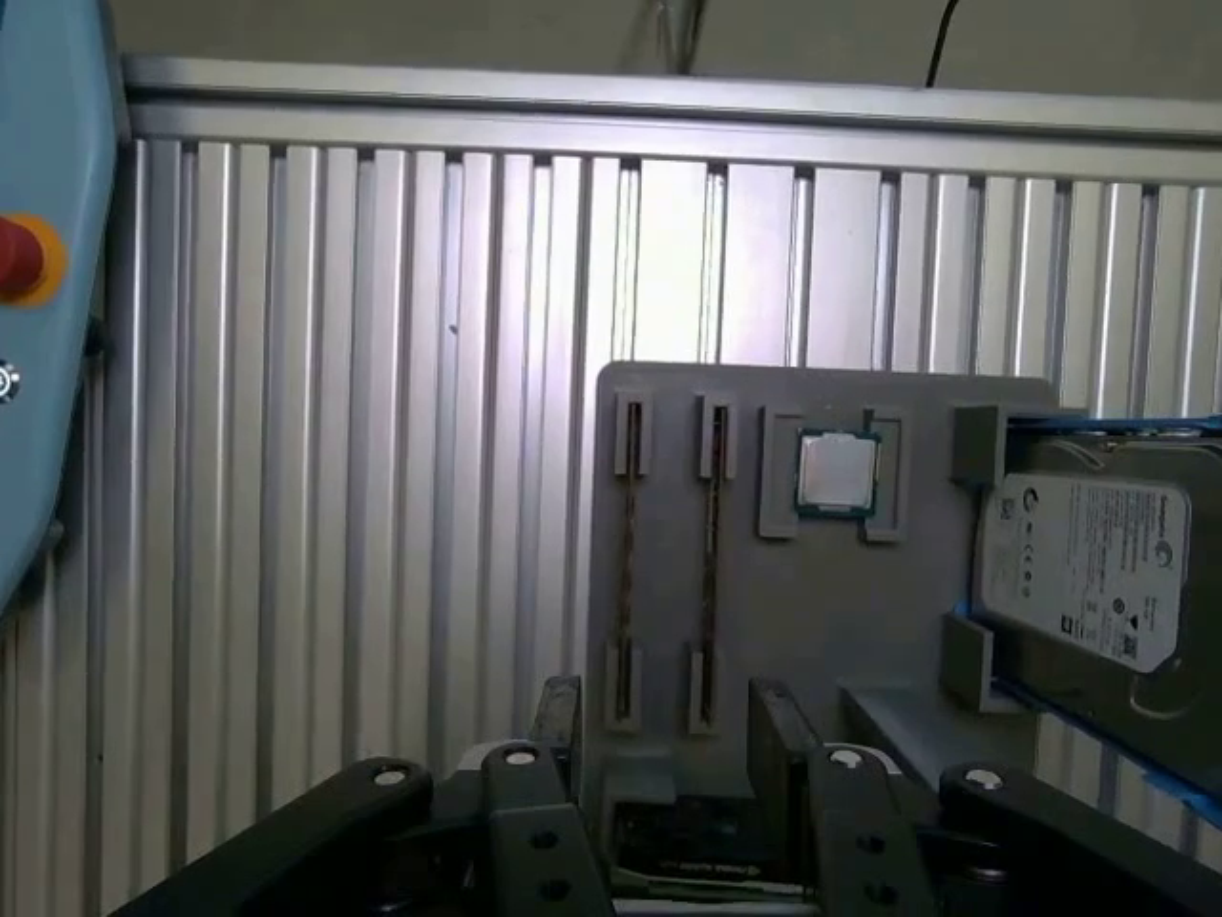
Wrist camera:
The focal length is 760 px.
Exceeds 0.5 inches in width: the square silver processor?
a) No
b) Yes
Answer: b
Camera distance of the square silver processor?
a) 7 inches
b) 13 inches
c) 4 inches
d) 2 inches
Answer: b
